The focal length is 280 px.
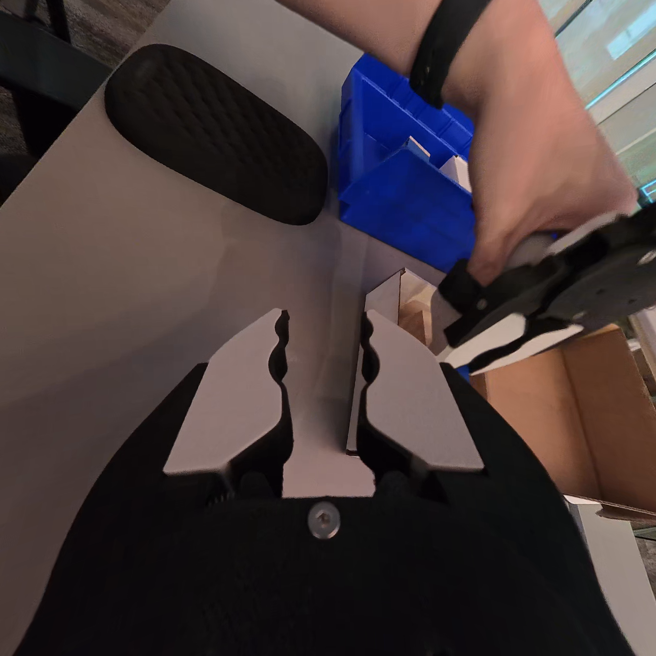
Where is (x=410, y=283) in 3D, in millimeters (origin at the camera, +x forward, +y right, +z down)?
(250, 75, -40)

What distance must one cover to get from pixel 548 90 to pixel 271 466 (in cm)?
20.5

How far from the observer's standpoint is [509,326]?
15.6 centimetres

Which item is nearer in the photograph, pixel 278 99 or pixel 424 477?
pixel 424 477

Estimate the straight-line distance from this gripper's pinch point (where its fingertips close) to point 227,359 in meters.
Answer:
0.06

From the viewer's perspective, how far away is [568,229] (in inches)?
6.02

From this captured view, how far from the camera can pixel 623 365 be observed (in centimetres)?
24.7

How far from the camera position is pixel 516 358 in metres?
0.20

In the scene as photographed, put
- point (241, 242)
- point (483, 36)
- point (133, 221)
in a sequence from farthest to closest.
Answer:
point (241, 242) > point (133, 221) > point (483, 36)

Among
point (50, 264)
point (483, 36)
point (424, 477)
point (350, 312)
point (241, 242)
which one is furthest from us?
point (350, 312)

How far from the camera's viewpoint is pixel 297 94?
1.123 ft

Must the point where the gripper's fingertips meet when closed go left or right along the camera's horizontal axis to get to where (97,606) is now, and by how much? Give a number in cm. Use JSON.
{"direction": "left", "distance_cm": 3.3}

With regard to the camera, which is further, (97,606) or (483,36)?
(483,36)

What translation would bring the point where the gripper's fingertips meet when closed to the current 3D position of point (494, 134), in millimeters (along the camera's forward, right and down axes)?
(1, 90, -96)

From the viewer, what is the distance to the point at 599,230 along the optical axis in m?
0.12

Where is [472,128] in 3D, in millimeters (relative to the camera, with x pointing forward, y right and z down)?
(387, 203, -280)

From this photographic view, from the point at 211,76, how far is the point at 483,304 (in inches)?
11.91

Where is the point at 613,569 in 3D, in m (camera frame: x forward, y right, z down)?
(0.345, 0.358, 0.303)

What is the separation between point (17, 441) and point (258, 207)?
8.38 inches

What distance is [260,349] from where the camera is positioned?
10.0cm

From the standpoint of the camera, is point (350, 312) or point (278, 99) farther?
point (278, 99)

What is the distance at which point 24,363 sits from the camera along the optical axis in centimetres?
13.8

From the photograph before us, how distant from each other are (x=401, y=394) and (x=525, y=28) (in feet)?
0.60

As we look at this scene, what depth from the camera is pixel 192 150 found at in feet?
0.70

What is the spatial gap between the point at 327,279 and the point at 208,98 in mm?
186

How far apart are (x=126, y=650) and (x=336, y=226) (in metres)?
0.30

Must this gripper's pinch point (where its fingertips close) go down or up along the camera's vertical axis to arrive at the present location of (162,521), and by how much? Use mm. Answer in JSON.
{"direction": "down", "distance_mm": 44}
